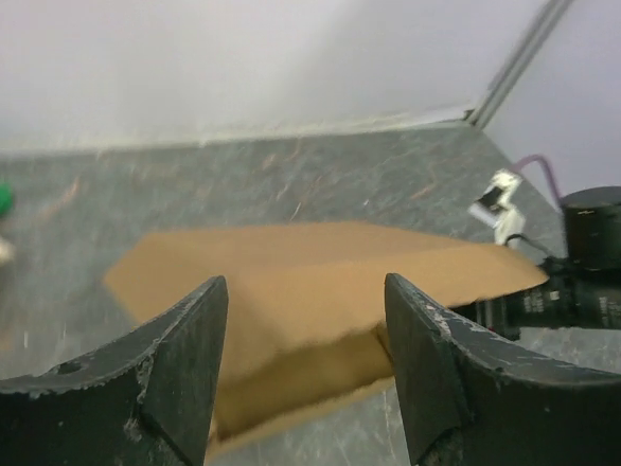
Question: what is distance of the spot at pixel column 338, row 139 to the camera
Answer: I'd estimate 28.3 in.

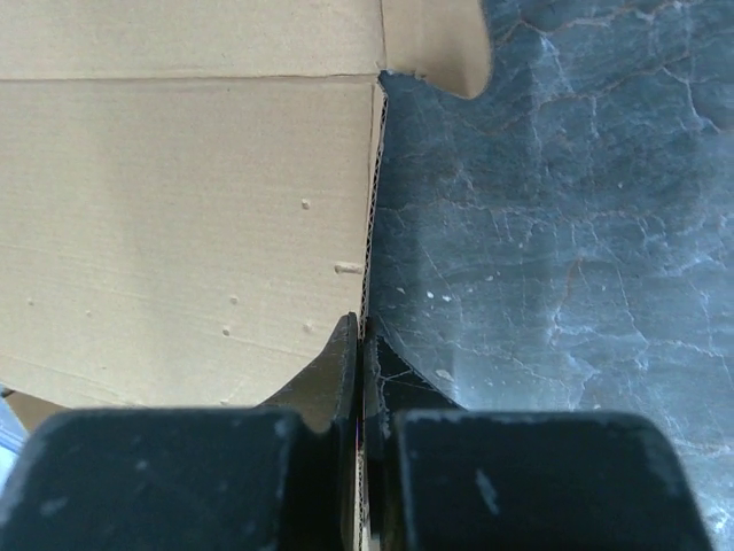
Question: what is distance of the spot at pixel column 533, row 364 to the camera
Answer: I'd estimate 7.6 in.

